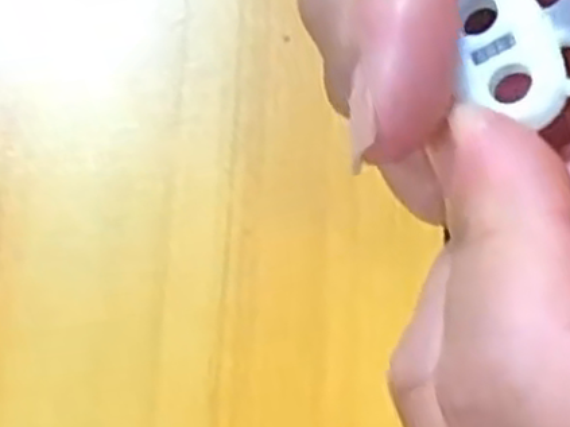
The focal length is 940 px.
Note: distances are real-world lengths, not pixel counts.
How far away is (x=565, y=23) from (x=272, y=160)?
0.445 feet

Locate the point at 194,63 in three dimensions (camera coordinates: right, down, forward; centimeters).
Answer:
(-2.4, -4.0, 25.7)

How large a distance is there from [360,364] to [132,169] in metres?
0.077

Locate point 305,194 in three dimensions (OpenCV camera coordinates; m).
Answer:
(0.005, -0.005, 0.247)

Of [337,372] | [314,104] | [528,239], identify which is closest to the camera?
[528,239]

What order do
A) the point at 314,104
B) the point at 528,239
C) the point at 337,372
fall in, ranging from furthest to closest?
1. the point at 314,104
2. the point at 337,372
3. the point at 528,239

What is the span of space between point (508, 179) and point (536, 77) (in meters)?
0.018

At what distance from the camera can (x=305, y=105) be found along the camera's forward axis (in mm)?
256

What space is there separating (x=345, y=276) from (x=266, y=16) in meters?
0.077

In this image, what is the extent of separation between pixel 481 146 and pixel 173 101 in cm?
15.2

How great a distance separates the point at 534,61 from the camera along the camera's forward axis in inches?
4.70

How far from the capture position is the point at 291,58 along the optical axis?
0.261m

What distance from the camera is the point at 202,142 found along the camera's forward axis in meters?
0.250

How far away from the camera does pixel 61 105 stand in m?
0.251

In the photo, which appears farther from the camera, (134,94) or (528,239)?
(134,94)

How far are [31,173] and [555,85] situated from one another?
160mm

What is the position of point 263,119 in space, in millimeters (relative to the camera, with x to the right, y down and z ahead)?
(-6, -25, 254)

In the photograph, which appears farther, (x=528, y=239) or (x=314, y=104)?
(x=314, y=104)

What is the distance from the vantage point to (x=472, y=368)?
3.79 inches

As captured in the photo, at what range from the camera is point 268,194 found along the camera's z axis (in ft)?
0.809

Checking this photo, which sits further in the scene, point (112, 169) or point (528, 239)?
point (112, 169)

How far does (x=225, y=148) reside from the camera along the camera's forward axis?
250 mm

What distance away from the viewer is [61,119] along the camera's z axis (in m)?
0.249
